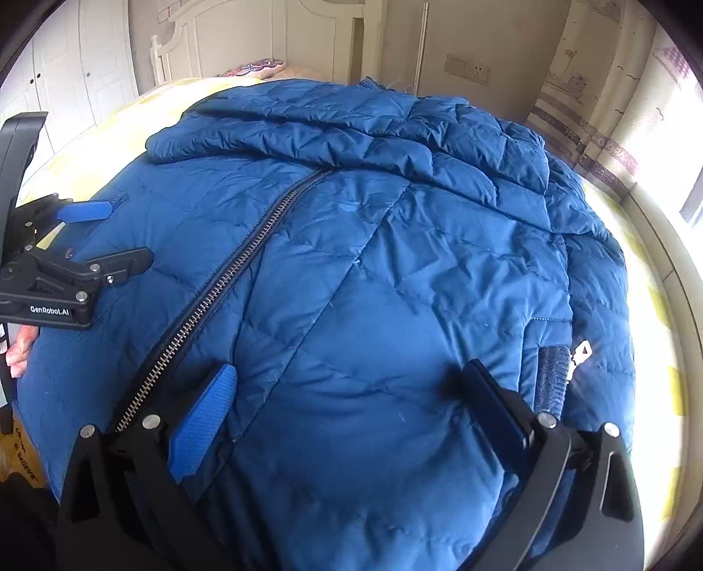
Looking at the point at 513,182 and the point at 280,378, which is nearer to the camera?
the point at 280,378

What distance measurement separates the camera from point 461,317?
4.82 inches

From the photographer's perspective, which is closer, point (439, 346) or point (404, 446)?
point (404, 446)

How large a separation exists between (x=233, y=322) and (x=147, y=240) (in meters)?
0.103

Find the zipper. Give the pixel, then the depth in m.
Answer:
[229, 281], 0.128 m

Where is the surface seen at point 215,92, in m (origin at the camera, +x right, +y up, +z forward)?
(-0.279, 0.407, 0.398)

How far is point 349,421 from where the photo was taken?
9.1cm

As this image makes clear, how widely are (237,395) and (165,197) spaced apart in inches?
6.79

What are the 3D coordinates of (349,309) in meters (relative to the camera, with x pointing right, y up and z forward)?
(0.000, -0.009, 0.121)

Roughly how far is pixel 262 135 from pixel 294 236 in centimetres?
12.6

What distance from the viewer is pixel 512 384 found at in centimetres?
10.4

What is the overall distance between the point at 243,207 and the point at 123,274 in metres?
0.091

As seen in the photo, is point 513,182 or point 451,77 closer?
point 513,182

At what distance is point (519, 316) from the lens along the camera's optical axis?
12.5cm

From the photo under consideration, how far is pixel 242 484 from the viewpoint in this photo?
0.075 metres

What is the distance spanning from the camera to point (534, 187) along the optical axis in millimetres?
172

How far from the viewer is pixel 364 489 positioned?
7.7 cm

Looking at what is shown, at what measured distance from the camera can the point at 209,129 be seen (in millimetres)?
216
